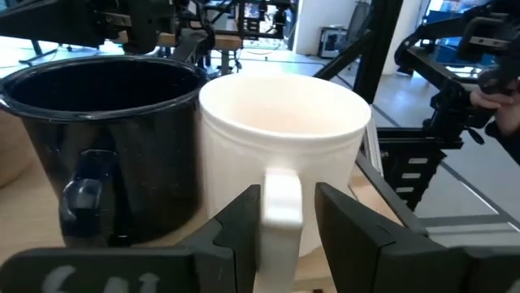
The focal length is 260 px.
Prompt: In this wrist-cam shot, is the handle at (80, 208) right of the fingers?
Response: Nope.

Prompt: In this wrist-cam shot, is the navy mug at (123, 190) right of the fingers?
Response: Nope.

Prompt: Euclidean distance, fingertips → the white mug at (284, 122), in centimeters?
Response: 6.5 cm.

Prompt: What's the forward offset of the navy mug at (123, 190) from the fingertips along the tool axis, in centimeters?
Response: 1.8 cm.

